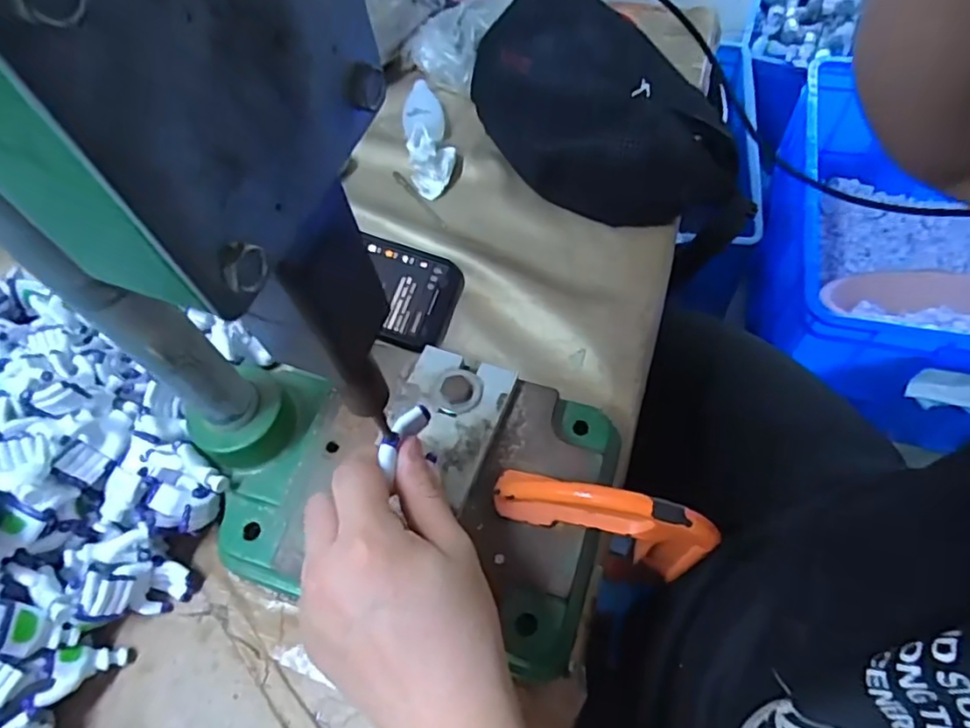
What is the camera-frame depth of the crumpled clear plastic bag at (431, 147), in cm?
52.2
